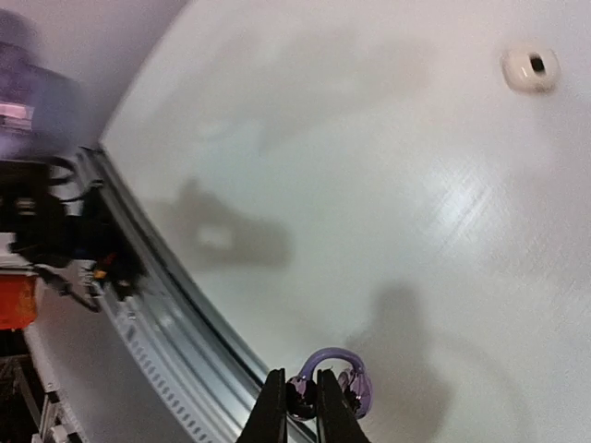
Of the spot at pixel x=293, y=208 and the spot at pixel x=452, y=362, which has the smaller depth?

The spot at pixel x=452, y=362 is the nearer one.

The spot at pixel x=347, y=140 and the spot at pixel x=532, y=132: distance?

My estimate is 6.7 inches.

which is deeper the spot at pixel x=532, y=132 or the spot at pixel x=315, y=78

I'd go with the spot at pixel x=315, y=78.

